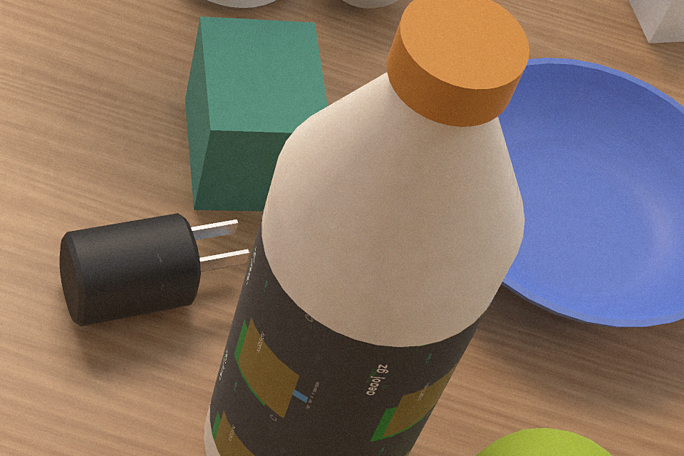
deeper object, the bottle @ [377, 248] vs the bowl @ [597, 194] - The bowl.
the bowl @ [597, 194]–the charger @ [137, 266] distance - 19.5 centimeters.
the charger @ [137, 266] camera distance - 46.5 centimeters.
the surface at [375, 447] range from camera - 41.2 centimeters.
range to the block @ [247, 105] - 49.4 centimeters.
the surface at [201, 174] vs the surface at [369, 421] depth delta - 10.8 centimeters.
